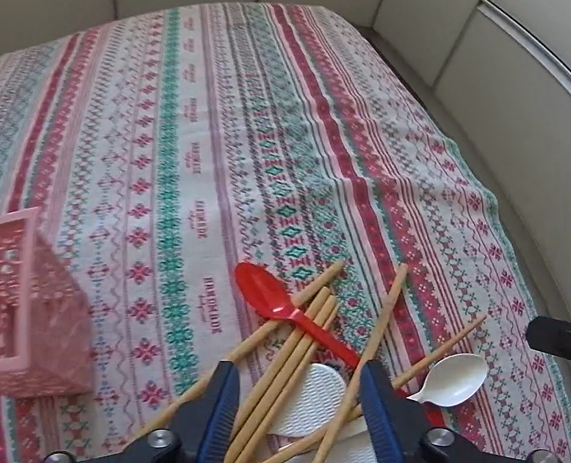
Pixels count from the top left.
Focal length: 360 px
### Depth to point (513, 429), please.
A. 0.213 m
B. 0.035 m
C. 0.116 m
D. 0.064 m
A

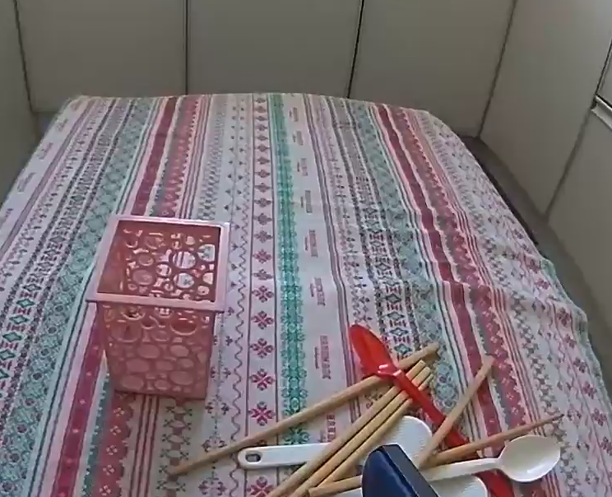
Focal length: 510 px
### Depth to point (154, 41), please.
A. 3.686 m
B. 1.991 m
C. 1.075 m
C

